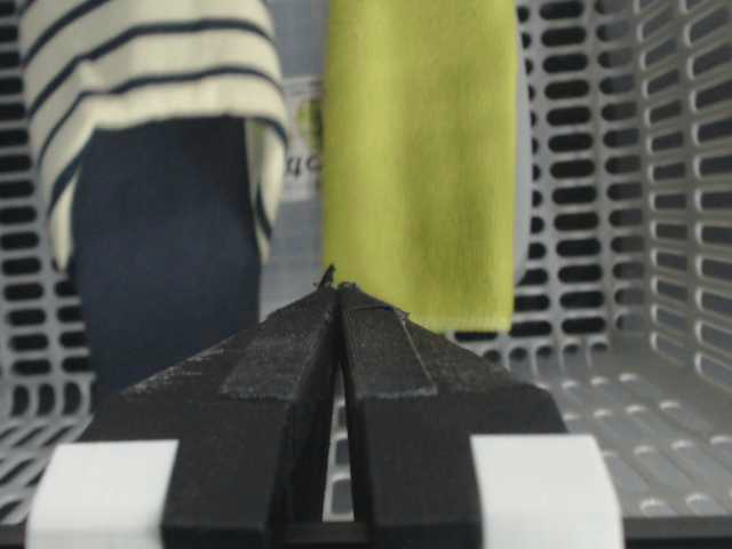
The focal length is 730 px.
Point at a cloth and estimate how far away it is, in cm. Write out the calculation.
Pixel: (418, 159)
Edges: (321, 166), (517, 166)
Size in the image = 517 − 321 = 196 px
Physical size ≈ 8.1 cm
Distance from the camera = focal length × physical size / size in the image = 730 × 8.1 / 196 = 30.2 cm
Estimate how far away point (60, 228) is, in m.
0.294
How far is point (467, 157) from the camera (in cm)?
29.5
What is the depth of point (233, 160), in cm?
31.0
